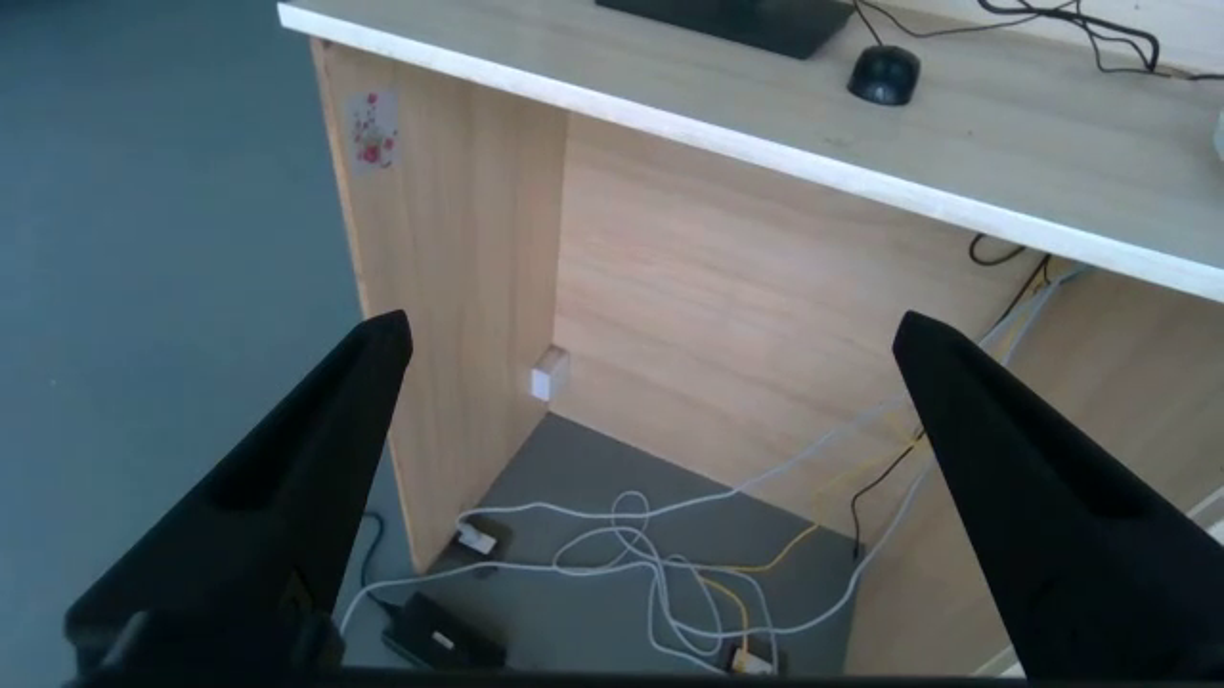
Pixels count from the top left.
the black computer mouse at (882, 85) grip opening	4.7 centimeters.
